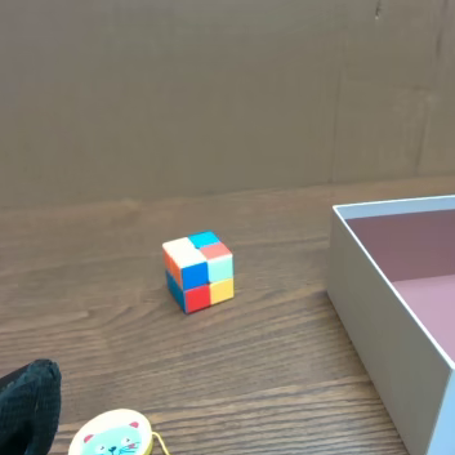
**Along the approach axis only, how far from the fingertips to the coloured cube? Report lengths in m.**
0.242 meters

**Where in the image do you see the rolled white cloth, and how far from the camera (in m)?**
I'd need a view that shows the rolled white cloth, and this one doesn't.

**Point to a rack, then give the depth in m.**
There isn't a rack in this view.

